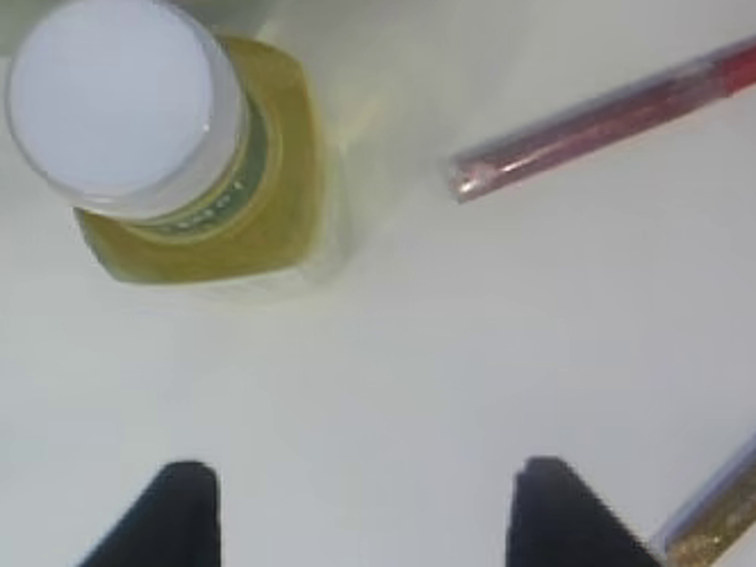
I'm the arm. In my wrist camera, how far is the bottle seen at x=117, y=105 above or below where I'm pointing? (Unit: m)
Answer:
0.025 m up
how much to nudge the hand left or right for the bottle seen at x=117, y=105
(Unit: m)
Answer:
0.042 m to the left
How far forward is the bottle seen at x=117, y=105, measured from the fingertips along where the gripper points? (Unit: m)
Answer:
Approximately 0.091 m
